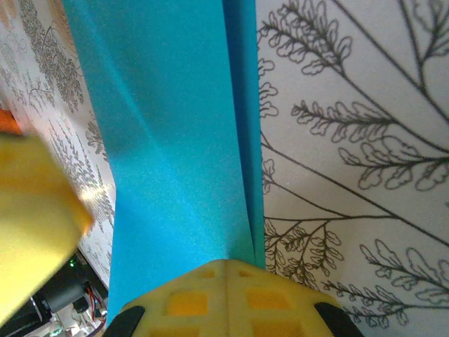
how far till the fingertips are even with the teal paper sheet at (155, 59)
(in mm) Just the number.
14
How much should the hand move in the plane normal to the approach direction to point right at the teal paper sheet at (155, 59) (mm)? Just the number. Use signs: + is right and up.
(-21, 67)
